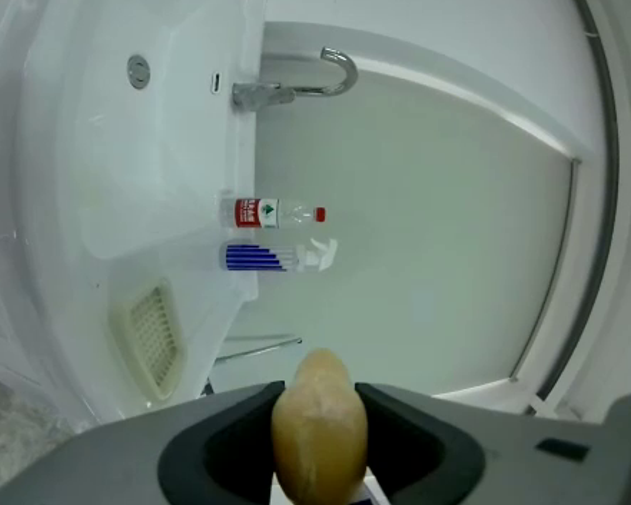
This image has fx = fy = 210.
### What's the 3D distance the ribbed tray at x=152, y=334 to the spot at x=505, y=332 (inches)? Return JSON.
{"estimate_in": 62.9}

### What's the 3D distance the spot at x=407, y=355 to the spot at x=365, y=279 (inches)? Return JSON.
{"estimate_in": 18.8}

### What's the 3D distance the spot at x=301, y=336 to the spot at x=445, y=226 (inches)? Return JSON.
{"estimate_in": 29.7}

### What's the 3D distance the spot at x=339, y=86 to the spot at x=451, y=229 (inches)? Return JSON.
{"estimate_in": 27.4}

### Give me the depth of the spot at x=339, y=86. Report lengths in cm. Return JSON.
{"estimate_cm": 40.7}

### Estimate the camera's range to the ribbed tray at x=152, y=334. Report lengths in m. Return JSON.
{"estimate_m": 0.187}

